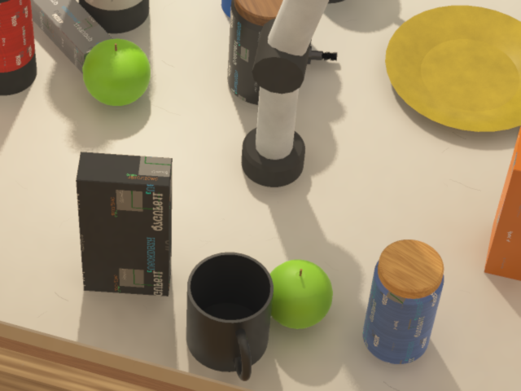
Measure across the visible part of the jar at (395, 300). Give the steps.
Real size: about 6.8 cm
Opposite edges: (370, 295), (437, 308)
Size in pixels = sqrt((437 - 370)^2 + (308 - 295)^2) = 68 px
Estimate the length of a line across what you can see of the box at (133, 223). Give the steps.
Real size: about 9.3 cm
Opposite edges: (79, 223), (171, 224)
Size in pixels = sqrt((171 - 79)^2 + (224 - 223)^2) = 92 px
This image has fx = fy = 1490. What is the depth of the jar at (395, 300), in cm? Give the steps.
Distance from the camera = focal length * real size / size in pixels = 1490 * 6.8 / 68 = 149.0 cm
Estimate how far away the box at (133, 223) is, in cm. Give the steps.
Distance from the camera = focal length * real size / size in pixels = 1490 * 9.3 / 92 = 150.6 cm
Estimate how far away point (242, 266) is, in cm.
153.3
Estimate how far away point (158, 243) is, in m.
1.52
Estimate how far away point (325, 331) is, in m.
1.57
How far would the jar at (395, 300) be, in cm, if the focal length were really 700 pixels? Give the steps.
Distance from the camera = focal length * real size / size in pixels = 700 * 6.8 / 68 = 70.0 cm
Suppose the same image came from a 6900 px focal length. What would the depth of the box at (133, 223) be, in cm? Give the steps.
Distance from the camera = focal length * real size / size in pixels = 6900 * 9.3 / 92 = 697.5 cm
